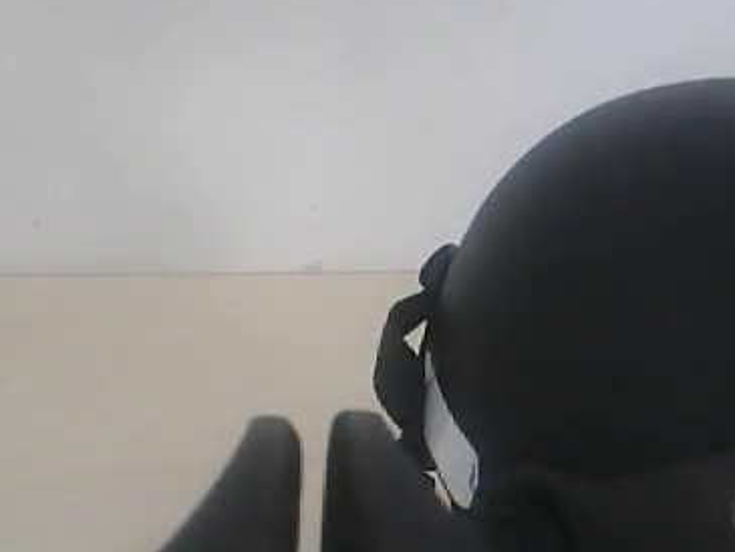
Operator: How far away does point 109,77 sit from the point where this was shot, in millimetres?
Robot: 632 mm
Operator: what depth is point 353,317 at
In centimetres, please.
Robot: 77.6 cm
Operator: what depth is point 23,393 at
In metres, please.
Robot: 0.628 m
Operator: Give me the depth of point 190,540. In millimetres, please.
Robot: 85 mm
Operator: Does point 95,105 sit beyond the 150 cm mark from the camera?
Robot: No
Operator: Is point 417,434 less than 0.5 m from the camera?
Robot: Yes
